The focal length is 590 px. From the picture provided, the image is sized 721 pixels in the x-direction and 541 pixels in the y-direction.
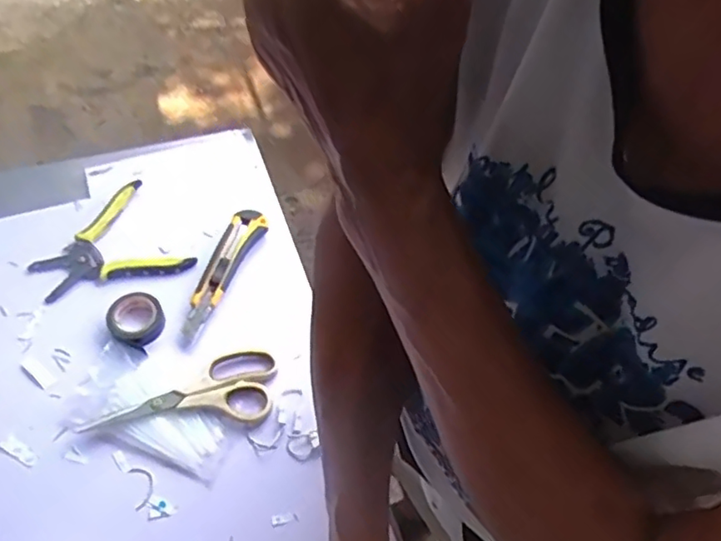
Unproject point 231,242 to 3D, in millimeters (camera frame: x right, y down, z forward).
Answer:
(-146, -31, 661)

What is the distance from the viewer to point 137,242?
663mm

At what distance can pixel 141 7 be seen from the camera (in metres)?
2.118

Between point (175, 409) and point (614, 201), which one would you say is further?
point (175, 409)

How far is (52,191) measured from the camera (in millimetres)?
742

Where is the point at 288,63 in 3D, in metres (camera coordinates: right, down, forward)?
(-0.028, -0.081, 0.230)

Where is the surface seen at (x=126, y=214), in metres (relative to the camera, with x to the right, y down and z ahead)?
(-0.277, -0.067, 0.694)

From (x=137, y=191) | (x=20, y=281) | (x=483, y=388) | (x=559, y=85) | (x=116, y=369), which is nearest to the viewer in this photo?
(x=559, y=85)

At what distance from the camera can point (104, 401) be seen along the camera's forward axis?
561 mm

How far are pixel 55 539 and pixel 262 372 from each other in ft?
0.739

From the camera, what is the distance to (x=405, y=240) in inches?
9.19

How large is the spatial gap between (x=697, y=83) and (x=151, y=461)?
0.524m

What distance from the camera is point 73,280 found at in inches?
25.36

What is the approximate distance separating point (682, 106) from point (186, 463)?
502 mm

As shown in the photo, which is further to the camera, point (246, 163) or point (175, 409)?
point (246, 163)

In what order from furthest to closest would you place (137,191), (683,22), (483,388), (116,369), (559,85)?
(137,191) > (116,369) > (483,388) > (559,85) > (683,22)

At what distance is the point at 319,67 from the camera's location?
0.717 feet

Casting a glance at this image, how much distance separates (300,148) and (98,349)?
1.253 m

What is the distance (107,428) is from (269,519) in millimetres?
174

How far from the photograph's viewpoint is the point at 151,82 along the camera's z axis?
201.6 cm

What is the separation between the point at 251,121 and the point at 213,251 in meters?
1.398

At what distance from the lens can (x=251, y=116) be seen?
1.967 metres

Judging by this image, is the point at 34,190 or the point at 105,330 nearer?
the point at 105,330
